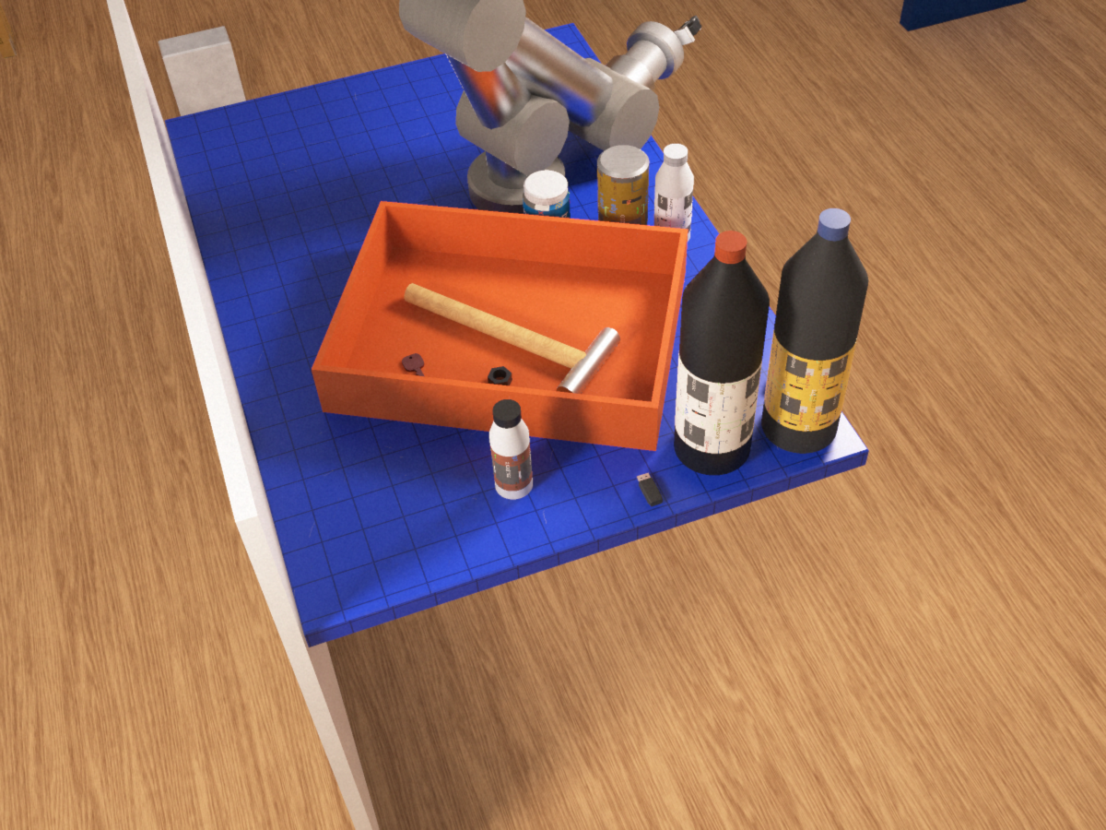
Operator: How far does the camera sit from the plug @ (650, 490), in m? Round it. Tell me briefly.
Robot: The camera is 1.4 m from the plug @ (650, 490).
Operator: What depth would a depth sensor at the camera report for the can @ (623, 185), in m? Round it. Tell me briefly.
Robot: Around 1.6 m.
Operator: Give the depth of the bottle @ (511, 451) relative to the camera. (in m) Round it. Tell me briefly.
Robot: About 1.3 m.
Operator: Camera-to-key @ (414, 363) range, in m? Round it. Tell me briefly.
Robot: Roughly 1.5 m from the viewpoint.
